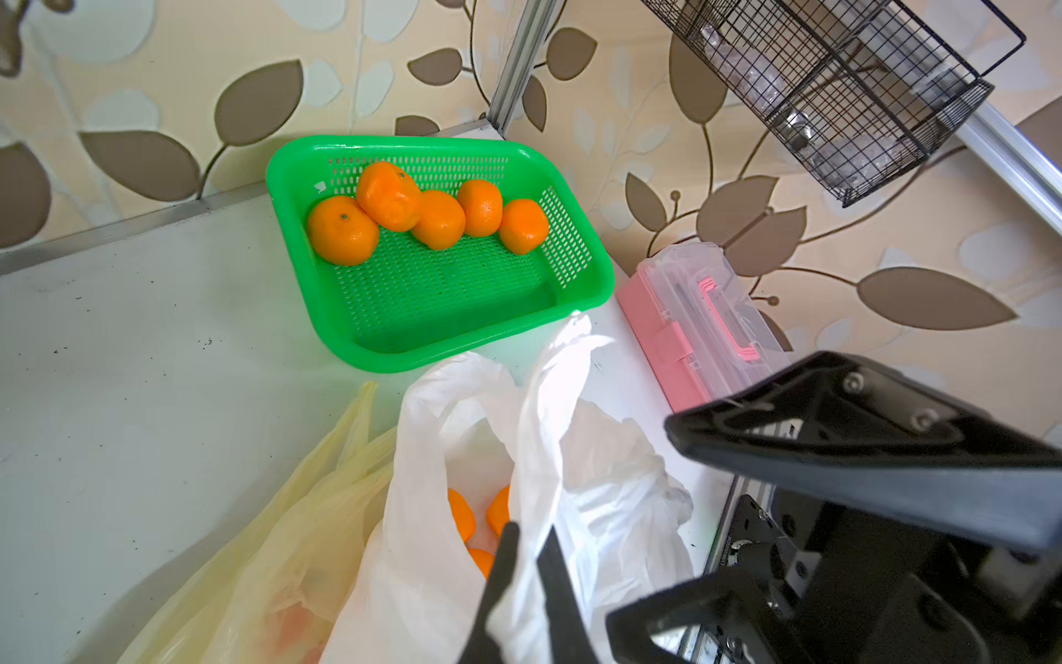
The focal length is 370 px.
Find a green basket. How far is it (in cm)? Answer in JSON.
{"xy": [404, 310], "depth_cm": 45.8}
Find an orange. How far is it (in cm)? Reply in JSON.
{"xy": [341, 229], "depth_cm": 41.1}
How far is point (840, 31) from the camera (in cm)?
40.7
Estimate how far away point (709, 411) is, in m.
0.13
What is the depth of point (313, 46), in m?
0.41
